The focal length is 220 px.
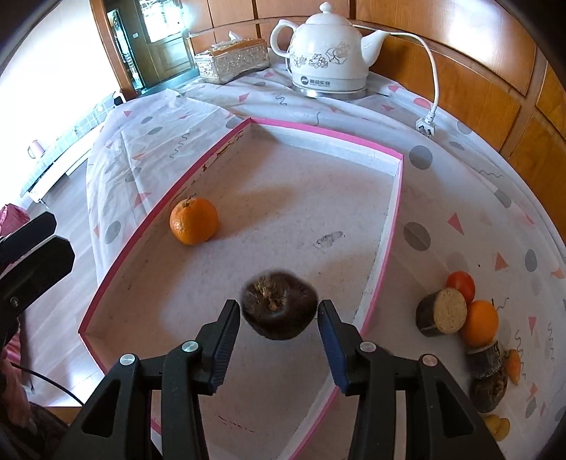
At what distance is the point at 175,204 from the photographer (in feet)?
0.624

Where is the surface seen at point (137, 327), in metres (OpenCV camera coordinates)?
(-0.120, 0.068, 0.147)

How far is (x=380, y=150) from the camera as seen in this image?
0.189 meters

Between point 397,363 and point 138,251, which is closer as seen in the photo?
point 397,363

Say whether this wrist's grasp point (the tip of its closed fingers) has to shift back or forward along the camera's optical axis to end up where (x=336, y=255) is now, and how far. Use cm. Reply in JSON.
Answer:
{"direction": "forward", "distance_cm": 3.6}

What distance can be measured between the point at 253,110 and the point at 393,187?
247 millimetres

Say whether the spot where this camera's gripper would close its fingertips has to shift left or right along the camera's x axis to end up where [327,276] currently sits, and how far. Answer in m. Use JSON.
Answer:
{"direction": "right", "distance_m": 0.035}

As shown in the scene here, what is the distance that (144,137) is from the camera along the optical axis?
31.9 centimetres

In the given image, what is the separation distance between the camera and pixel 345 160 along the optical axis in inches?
8.55

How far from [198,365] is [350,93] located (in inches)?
16.83

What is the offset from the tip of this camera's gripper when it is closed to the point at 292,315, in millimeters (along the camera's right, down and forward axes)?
(6, -2, -21)

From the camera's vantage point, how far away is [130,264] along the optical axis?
16.0cm

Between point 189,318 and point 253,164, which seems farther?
point 253,164

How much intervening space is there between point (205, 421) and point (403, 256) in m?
0.201

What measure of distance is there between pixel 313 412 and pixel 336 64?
0.432 meters

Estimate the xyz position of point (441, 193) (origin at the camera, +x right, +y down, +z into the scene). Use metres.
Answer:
(0.187, -0.061, 0.192)

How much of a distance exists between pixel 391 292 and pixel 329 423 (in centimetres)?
10.7

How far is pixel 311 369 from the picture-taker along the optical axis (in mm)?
126

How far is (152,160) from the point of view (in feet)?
0.875

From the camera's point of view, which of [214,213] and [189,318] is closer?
[189,318]

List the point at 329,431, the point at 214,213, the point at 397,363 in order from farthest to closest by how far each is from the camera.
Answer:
the point at 214,213, the point at 329,431, the point at 397,363

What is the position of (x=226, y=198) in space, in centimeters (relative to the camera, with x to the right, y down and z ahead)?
(-5.1, -4.7, 20.3)

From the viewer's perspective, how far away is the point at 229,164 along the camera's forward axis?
230 mm

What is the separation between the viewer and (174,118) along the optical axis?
1.120 feet

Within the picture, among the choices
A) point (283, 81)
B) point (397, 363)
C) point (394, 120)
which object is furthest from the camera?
point (283, 81)

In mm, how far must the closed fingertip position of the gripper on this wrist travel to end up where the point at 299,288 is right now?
24

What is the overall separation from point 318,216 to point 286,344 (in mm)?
108
